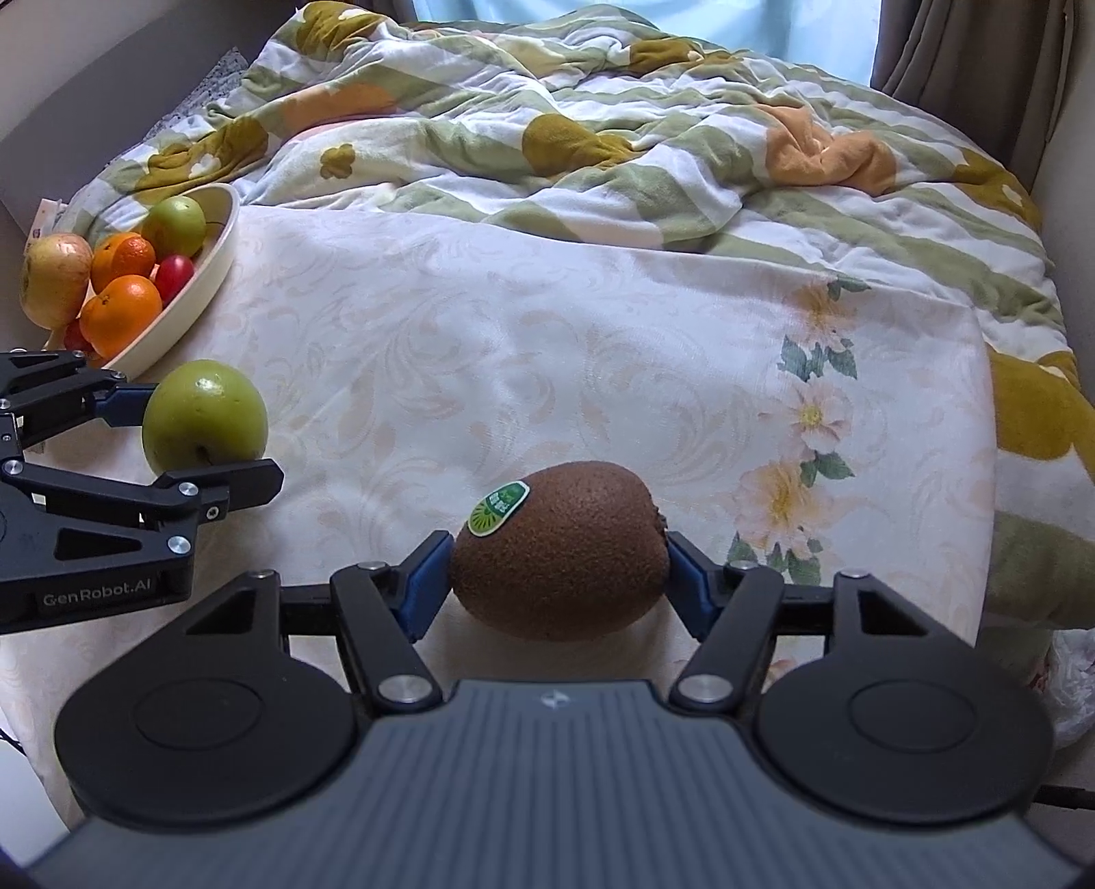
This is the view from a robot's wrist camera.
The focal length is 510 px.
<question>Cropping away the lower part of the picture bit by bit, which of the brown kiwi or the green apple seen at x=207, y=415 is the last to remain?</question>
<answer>The green apple</answer>
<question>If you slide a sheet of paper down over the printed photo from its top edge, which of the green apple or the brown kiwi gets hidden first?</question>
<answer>The green apple</answer>
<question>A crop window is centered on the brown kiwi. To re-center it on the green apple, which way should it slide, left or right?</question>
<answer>Left</answer>
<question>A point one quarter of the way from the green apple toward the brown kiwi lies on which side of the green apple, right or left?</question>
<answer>Right</answer>
